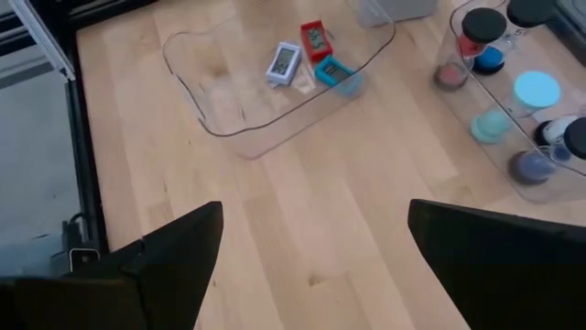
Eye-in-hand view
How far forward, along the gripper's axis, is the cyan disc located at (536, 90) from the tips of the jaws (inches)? About 8.8 in.
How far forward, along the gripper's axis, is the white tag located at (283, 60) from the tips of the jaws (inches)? About 15.1 in.
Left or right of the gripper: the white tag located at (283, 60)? Left.
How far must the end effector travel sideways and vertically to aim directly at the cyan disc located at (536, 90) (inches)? Right by 9.7 in; up by 0.7 in.
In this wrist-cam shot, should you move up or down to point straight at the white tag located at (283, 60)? Up.
